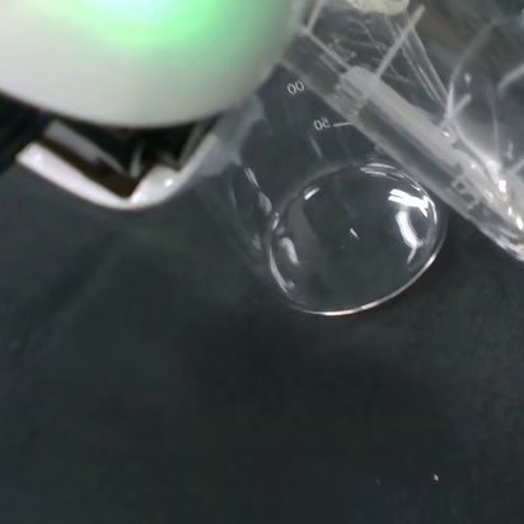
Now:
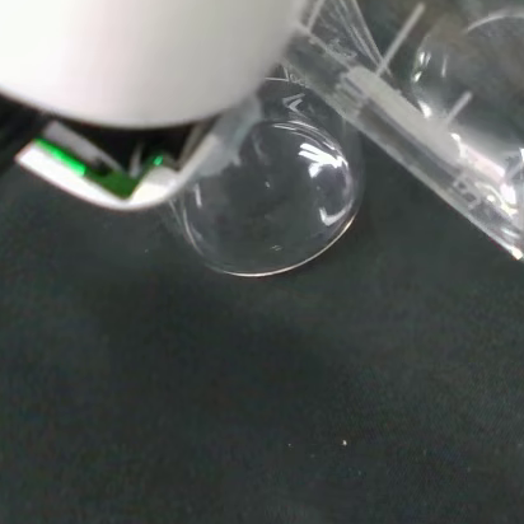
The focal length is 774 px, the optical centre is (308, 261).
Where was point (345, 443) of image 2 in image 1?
[436, 478]
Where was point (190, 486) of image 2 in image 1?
out of view
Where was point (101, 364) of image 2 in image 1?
[190, 407]
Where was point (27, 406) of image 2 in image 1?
[121, 450]
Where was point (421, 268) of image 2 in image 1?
[512, 295]
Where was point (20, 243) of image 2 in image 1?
[120, 298]
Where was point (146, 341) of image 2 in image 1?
[234, 382]
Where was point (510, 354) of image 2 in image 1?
out of view
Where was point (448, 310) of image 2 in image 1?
out of view
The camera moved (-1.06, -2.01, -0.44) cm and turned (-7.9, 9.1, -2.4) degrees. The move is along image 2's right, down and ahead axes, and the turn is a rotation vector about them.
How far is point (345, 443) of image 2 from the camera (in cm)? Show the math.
Same point in image 1: (436, 478)
Lens distortion: small
With the camera's turn undone = (436, 478) rotated by (7.9, -9.1, 2.4) degrees = (303, 367)
Parallax in y = 367 - 443 = -76 px
Pixels from centre = 367 - 261 = 106 px
Depth = (focal length * move down - pixels from centre * move ahead) / parallax = (774 * (-2.01) - 106 * (-0.44)) / (-76) = (-1555.74 - (-46.64)) / (-76) = -1509.1 / (-76) = 19.9 cm
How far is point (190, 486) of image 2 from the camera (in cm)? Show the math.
Same point in image 1: out of view, so can't triangulate
Depth by eye ≈ 19.9 cm
